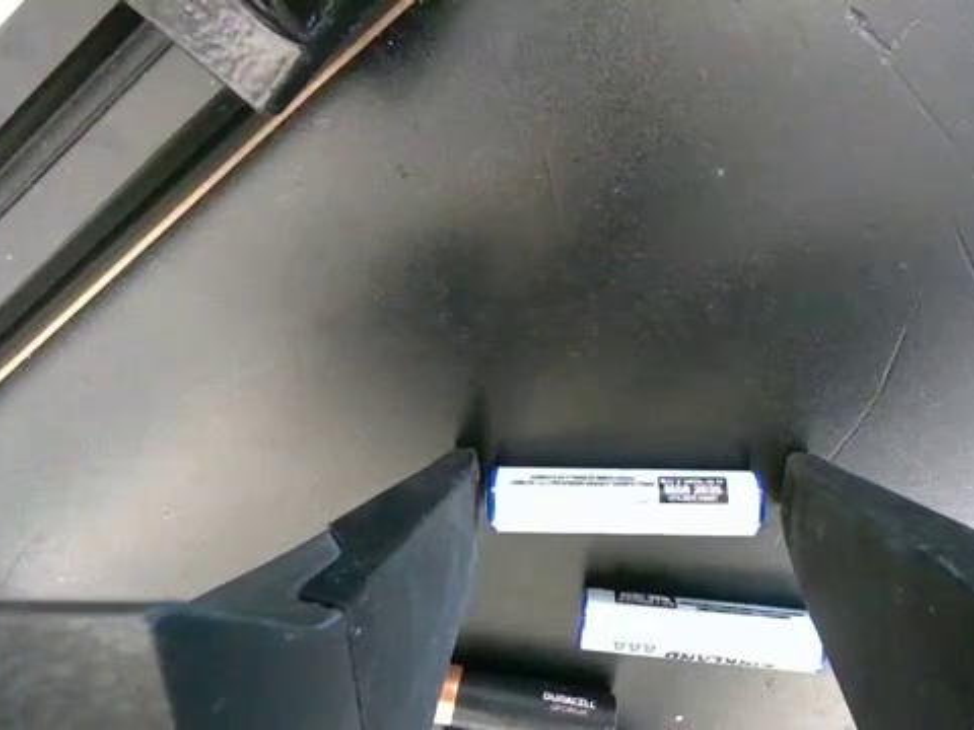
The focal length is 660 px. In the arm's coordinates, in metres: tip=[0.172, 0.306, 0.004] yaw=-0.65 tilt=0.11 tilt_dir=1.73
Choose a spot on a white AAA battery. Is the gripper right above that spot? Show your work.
White AAA battery: at (625, 499)
Spot straight below the gripper: (632, 481)
Offset right in the image ≈ -0.001 m
Offset up in the image ≈ -0.003 m
Image right, in the arm's axes = (cos(yaw), sin(yaw)) = (cos(-0.65), sin(-0.65)) = (0.796, -0.605)
Image up, in the arm's axes = (-sin(yaw), cos(yaw)) = (0.605, 0.796)
Move = offset right · image right + offset up · image up = -0.001 · (0.796, -0.605) + (-0.003) · (0.605, 0.796) = (-0.003, -0.002) m
Goal = tip + move = (0.172, 0.306) + (-0.003, -0.002) = (0.169, 0.304) m
Length of the move = √((-0.003)² + (-0.002)²) = 0.004 m
Lined up (within 0.02 m)? 0.004 < 0.02, so yes
